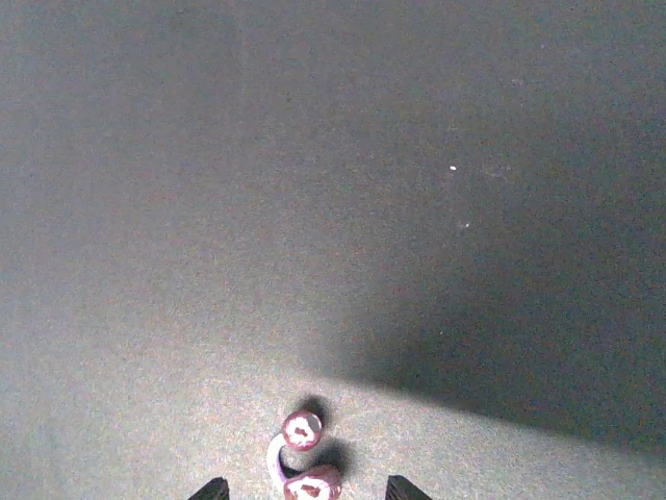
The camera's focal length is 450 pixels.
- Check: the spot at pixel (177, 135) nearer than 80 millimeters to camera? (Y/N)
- N
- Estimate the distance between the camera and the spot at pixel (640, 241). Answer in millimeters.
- 131 millimeters
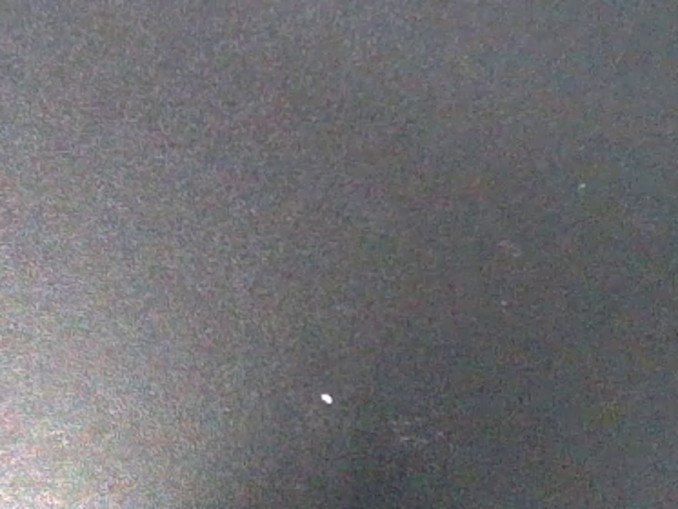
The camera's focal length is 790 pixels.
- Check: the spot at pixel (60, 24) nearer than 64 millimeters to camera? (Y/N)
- N
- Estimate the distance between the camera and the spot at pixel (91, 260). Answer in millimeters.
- 108 millimeters
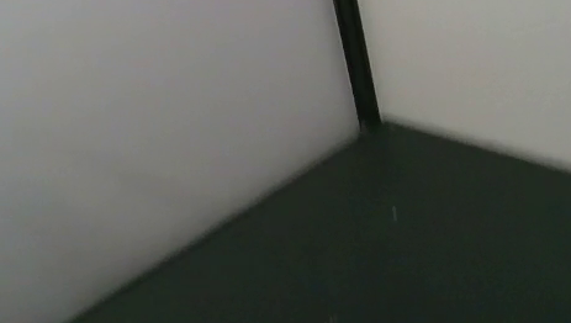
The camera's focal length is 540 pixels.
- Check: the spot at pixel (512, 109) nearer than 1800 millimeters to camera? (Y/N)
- Y
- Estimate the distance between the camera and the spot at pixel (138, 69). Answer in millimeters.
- 718 millimeters
